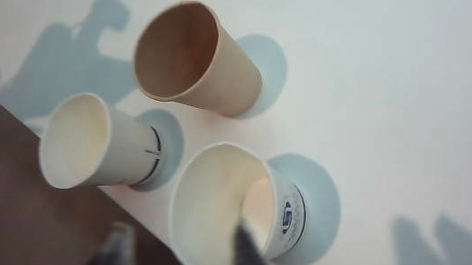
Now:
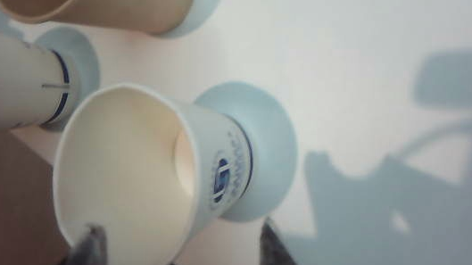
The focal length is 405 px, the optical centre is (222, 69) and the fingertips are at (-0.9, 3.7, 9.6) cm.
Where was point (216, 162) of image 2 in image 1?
[284, 202]
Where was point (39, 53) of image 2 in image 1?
[144, 127]
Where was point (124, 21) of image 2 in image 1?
[215, 105]
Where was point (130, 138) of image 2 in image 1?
[217, 187]
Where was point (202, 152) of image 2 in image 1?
[277, 189]
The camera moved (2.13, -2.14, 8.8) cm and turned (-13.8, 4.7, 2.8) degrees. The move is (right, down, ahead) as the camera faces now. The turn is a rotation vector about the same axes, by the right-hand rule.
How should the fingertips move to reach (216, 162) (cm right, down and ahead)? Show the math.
In image 1: (284, 202)
Lens distortion: small
Without the rotation = (284, 202) rotated by (13.8, -4.7, -2.8) degrees = (252, 97)
Parallax in y = 97 − 162 = -65 px
Pixels from centre = 97 − 69 = 28 px
Depth = (focal length × move down − pixels from centre × move ahead) / parallax = (405 × (-2.14) − 28 × 8.8) / (-65) = (-866.7 − 246.4) / (-65) = -1113.1 / (-65) = 17.1 cm
Right of the camera = (x − centre x) × depth / focal length = (216 − 222) × 17.1 / 405 = -0.3 cm
Down from the camera = (y − centre y) × depth / focal length = (162 − 69) × 17.1 / 405 = 3.9 cm
Offset = (right, down, depth) − fingertips = (-0.3, 3.9, 17.1) − (-0.9, 3.7, 9.6) = (0.6, 0.2, 7.5) cm
Would the fingertips close on that exact spot? no
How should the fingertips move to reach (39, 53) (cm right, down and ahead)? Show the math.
In image 1: (144, 127)
Lens distortion: small
Without the rotation = (144, 127) rotated by (13.8, -4.7, -2.8) degrees = (110, 34)
Parallax in x = 110 − 39 = 71 px
Pixels from centre = 110 − 222 = -112 px
Depth = (focal length × move right − pixels from centre × move ahead) / parallax = (405 × 2.13 − (-112) × 8.8) / 71 = (862.65 − (-985.6)) / 71 = 1848.25 / 71 = 26.0 cm
Right of the camera = (x − centre x) × depth / focal length = (39 − 222) × 26.0 / 405 = -11.7 cm
Down from the camera = (y − centre y) × depth / focal length = (53 − 69) × 26.0 / 405 = -1.0 cm
Offset = (right, down, depth) − fingertips = (-11.7, -1.0, 26.0) − (-0.9, 3.7, 9.6) = (-10.8, -4.7, 16.4) cm
Would the fingertips close on that exact spot? no
